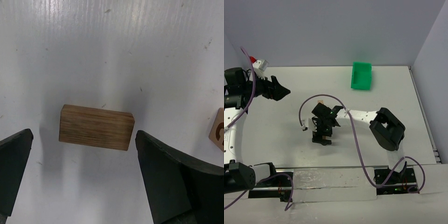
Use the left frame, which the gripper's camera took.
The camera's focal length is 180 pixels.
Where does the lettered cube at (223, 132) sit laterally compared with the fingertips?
Right by 112 millimeters.
